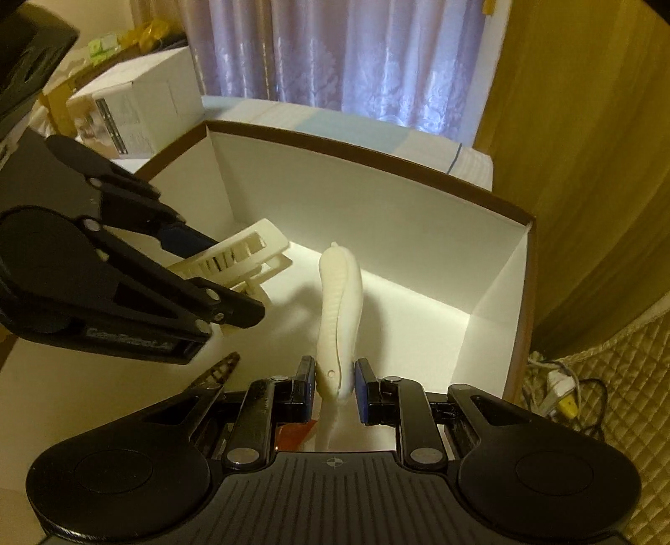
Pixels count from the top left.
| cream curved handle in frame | Yes |
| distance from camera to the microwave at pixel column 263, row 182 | Not visible |
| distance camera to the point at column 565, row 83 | 24.1 cm |
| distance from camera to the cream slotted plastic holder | 18.9 cm |
